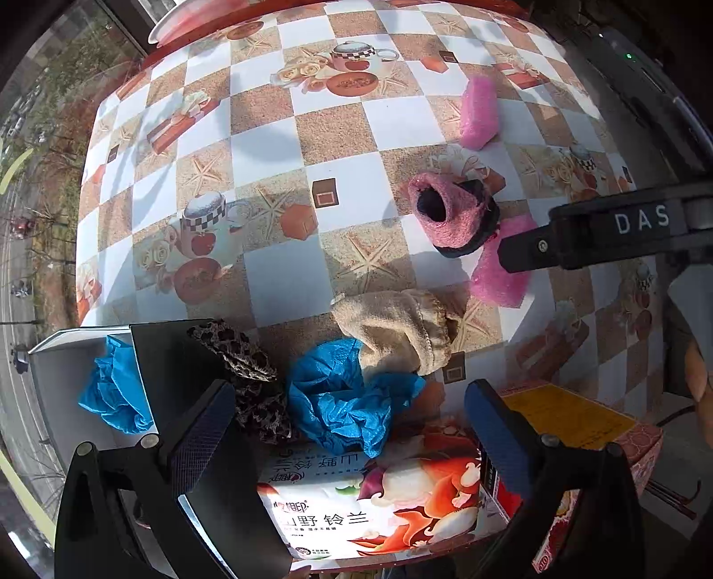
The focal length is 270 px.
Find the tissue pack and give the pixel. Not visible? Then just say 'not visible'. (x=369, y=503)
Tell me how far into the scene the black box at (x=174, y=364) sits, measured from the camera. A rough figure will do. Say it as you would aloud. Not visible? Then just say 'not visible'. one hundred thirty-nine millimetres
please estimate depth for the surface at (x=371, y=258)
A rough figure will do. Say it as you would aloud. two hundred seven millimetres
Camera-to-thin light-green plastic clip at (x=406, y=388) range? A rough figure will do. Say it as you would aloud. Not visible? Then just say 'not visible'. not visible
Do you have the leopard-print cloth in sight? yes
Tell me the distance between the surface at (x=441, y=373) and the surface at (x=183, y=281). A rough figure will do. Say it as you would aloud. two hundred thirty-three millimetres
